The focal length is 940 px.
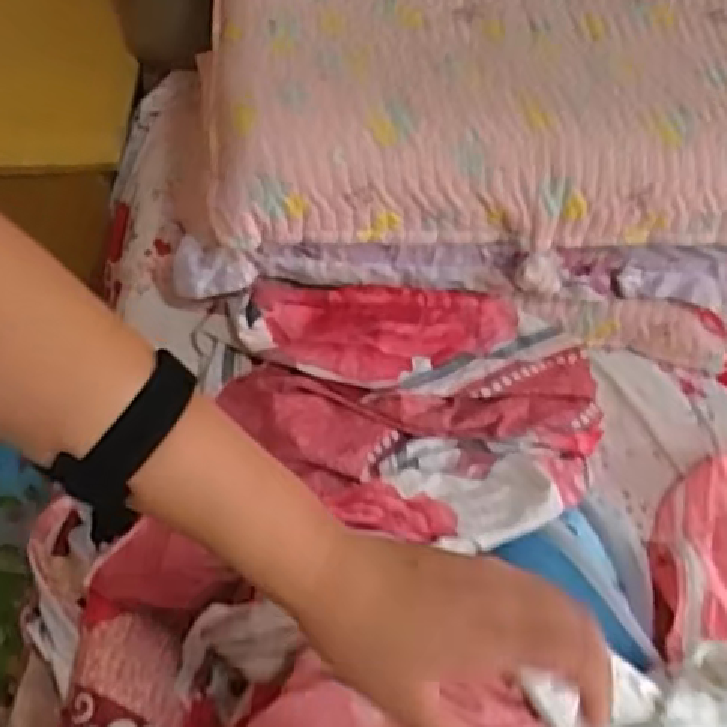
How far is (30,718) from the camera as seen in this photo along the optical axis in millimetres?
1054

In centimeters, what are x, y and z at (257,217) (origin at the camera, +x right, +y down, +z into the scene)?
(-11.0, -15.2, 95.3)

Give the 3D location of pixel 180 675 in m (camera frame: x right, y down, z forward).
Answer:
(-0.168, 0.282, 0.868)

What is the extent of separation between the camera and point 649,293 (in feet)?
3.798

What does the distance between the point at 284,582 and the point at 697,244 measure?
77.1 cm

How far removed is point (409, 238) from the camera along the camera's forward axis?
39.82 inches

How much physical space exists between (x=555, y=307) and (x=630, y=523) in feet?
0.848

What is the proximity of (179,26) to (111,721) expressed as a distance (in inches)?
37.88

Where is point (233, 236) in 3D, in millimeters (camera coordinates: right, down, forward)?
(-138, -135, 976)

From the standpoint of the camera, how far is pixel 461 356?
1107 mm

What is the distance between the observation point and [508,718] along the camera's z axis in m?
0.702

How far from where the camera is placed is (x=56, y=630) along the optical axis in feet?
3.003

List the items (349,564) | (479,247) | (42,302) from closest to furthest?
(42,302) < (349,564) < (479,247)

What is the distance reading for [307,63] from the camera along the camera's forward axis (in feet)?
3.248

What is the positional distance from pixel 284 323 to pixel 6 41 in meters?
0.806

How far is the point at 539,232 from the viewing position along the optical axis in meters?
1.015

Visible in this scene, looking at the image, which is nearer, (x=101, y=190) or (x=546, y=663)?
(x=546, y=663)

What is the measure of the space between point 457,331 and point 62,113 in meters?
0.799

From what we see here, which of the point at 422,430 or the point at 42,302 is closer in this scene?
the point at 42,302

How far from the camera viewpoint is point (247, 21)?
1.040m

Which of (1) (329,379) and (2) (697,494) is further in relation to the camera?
(2) (697,494)

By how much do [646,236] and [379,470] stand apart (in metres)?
0.384

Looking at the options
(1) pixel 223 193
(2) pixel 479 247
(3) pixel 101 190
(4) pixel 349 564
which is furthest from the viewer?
(3) pixel 101 190
